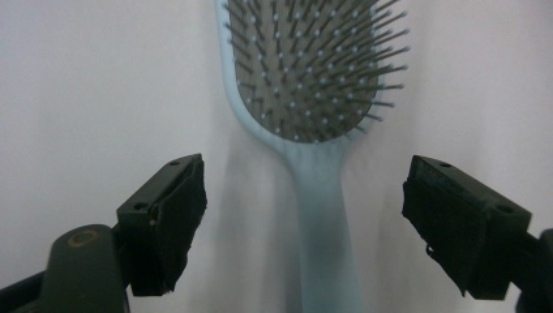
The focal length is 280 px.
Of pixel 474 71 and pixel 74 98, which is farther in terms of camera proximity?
pixel 474 71

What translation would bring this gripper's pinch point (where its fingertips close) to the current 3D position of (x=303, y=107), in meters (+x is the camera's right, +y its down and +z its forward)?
(0.002, -0.027, 0.005)

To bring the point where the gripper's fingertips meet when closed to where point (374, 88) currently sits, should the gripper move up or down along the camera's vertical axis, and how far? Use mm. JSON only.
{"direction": "up", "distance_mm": 36}

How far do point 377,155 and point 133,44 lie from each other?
130 millimetres

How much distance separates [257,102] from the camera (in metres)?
0.12

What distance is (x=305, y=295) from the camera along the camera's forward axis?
125 millimetres

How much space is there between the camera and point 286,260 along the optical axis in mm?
142

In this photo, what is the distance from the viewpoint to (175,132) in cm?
13.4

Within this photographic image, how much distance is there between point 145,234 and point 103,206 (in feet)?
0.28

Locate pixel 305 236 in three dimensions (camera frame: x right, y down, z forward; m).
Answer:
(0.013, 0.036, 0.125)

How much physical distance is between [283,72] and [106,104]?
3.28 inches

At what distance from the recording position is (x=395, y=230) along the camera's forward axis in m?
0.15

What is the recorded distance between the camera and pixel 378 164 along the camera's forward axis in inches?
5.78

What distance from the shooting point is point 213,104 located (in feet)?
0.45

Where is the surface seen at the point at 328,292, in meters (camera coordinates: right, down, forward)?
(0.022, 0.059, 0.122)

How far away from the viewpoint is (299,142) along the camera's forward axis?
121 millimetres

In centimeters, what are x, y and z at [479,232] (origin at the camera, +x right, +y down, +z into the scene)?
(4.8, 1.8, 6.7)

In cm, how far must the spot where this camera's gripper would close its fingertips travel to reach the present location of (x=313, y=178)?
1.4

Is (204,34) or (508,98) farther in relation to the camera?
(508,98)

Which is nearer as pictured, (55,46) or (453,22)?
(55,46)

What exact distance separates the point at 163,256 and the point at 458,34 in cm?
17.3

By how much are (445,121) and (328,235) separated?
0.09 meters

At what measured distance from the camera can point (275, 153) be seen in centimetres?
14.0

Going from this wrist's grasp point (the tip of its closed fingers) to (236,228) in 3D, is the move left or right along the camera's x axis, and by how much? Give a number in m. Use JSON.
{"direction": "left", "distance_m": 0.028}
